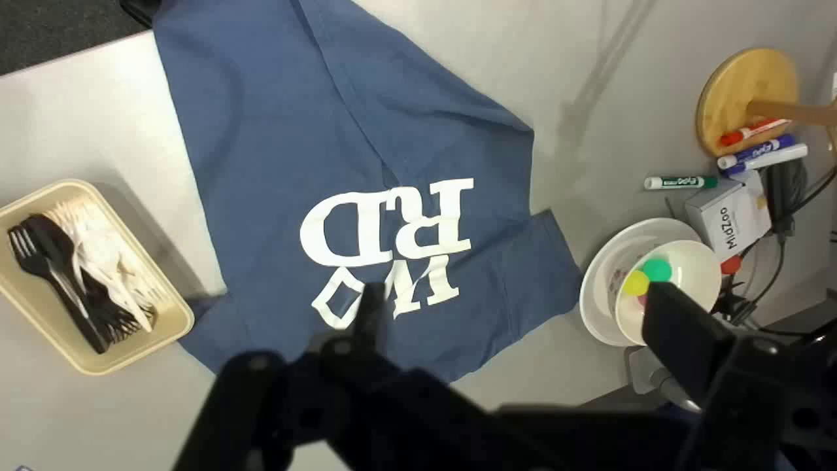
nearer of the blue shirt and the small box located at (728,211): the blue shirt
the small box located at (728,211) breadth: 12.1 cm
